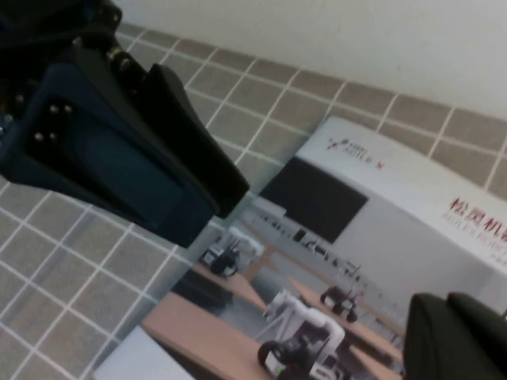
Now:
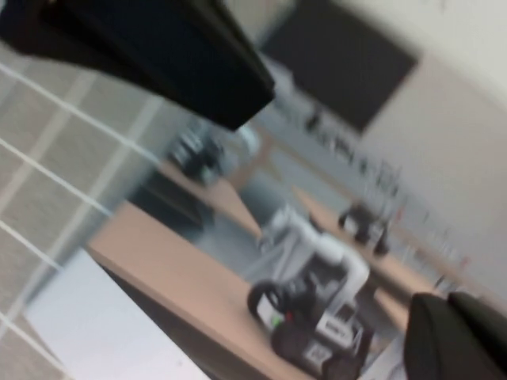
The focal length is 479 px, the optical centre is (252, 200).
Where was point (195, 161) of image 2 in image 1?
[218, 262]
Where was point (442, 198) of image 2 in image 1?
[390, 281]
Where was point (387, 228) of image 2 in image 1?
[354, 303]
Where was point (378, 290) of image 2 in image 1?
[352, 345]
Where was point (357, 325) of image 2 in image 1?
[339, 371]
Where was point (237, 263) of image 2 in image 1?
[250, 331]
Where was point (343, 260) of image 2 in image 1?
[326, 325]
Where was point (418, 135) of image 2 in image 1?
[371, 239]
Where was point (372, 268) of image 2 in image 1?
[346, 330]
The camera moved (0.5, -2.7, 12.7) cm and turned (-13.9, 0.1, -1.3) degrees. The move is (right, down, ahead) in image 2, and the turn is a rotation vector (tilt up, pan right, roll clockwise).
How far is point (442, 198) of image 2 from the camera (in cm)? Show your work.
In image 1: (390, 281)
Lens distortion: small
With the camera's turn undone = (390, 281) rotated by (13.9, -0.1, 1.3) degrees = (387, 167)
Disparity in x = 387 - 442 = -55 px
Pixels from centre = 387 - 252 = 135 px
Depth = (focal length * move right - pixels from centre * move ahead) / disparity = (479 * 0.5 - 135 * 12.7) / (-55) = (239.5 - 1714.5) / (-55) = -1475 / (-55) = 26.8 cm
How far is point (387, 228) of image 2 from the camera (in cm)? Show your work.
In image 1: (354, 303)
Lens distortion: small
With the camera's turn undone = (354, 303) rotated by (13.9, -0.1, 1.3) degrees = (350, 187)
Disparity in y = 187 - 228 = -41 px
Pixels from centre = 187 - 200 = -13 px
Depth = (focal length * move down - pixels from centre * move ahead) / disparity = (479 * (-2.7) - (-13) * 12.7) / (-41) = (-1293.3 - (-165.1)) / (-41) = -1128.2 / (-41) = 27.5 cm
